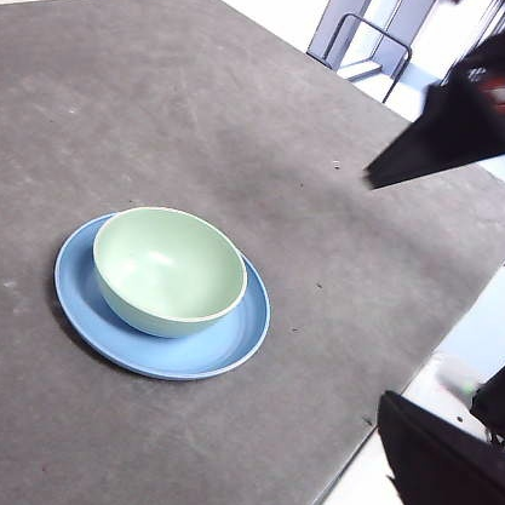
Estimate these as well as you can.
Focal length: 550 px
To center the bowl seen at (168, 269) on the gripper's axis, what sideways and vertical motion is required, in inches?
Left 0.4 in; down 4.4 in.
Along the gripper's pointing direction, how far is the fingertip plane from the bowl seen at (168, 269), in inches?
About 16.0 in.
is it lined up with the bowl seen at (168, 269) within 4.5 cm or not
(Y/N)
N.
